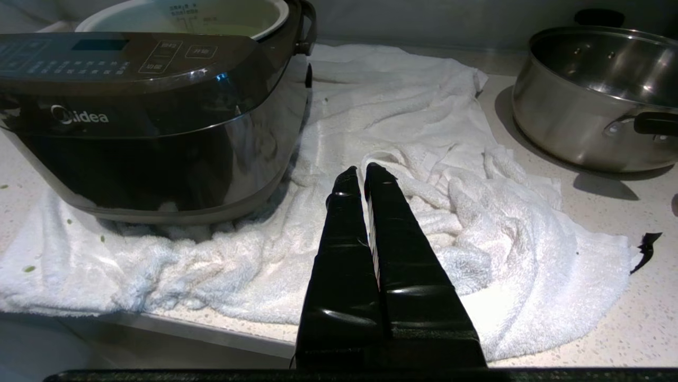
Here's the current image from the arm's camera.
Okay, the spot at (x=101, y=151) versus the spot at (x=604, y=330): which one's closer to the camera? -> the spot at (x=101, y=151)
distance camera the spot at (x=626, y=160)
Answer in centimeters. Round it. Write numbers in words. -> forty-three centimetres
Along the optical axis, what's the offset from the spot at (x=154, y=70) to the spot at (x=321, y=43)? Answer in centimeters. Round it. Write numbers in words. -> forty-six centimetres
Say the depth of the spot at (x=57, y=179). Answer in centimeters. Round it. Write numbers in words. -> thirty-one centimetres
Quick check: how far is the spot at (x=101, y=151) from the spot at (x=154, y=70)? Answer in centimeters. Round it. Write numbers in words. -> eight centimetres
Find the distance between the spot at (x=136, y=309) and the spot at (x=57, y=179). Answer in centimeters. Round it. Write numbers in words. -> fourteen centimetres
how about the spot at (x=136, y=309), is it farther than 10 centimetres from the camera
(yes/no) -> yes
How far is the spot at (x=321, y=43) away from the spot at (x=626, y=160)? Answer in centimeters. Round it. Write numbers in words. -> fifty-six centimetres
